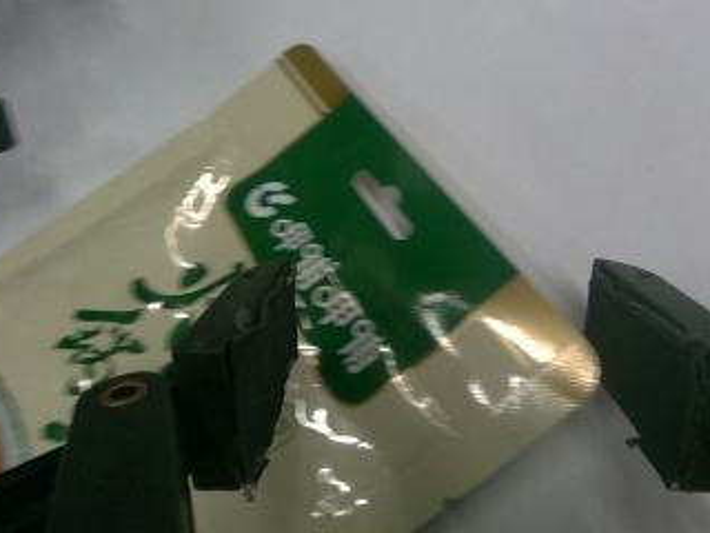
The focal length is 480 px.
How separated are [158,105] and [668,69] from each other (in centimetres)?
15.9

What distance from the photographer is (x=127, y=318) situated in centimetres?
12.9

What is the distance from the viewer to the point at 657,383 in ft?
0.22

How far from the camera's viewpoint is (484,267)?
10.3cm

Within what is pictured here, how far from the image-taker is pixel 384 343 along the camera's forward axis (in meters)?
0.11

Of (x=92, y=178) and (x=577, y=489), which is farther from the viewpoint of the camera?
(x=92, y=178)

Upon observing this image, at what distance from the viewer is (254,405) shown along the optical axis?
2.90 inches

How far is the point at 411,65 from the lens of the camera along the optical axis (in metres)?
0.15

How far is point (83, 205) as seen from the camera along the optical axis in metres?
0.16

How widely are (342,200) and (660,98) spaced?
3.51 inches

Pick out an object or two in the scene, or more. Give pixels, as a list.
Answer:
- green header band (376, 252)

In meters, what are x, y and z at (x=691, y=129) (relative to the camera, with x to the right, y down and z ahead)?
(0.086, -0.035, 0.116)

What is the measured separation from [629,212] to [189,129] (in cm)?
13.1

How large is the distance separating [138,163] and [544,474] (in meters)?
0.15

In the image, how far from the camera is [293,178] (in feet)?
0.44

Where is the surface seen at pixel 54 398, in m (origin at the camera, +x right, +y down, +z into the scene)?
(-0.071, 0.031, 0.121)

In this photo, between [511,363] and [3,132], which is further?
[3,132]

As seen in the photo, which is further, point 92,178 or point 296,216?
point 92,178
